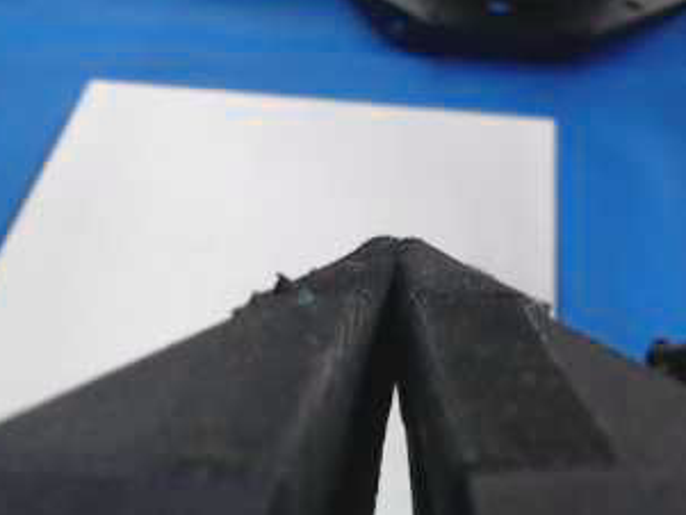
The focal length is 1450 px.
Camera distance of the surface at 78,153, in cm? 64.0 cm
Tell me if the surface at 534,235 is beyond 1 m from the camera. Nope
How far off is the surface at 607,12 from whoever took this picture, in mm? 729 mm
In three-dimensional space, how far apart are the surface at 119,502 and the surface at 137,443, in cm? 1.0 cm
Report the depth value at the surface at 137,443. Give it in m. 0.087 m
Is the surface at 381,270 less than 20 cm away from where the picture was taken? Yep
